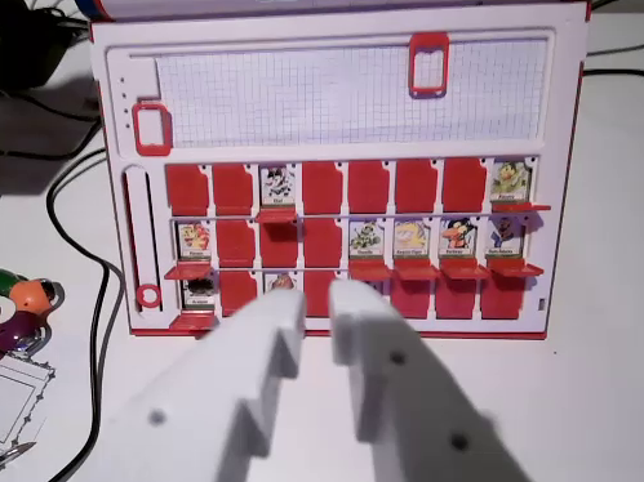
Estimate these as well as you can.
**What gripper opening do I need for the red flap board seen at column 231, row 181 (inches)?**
1.1 inches

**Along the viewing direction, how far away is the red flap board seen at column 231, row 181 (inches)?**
12.2 inches

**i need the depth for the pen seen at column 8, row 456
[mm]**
313 millimeters

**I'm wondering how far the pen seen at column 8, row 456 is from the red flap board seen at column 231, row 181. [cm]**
24.8 centimeters

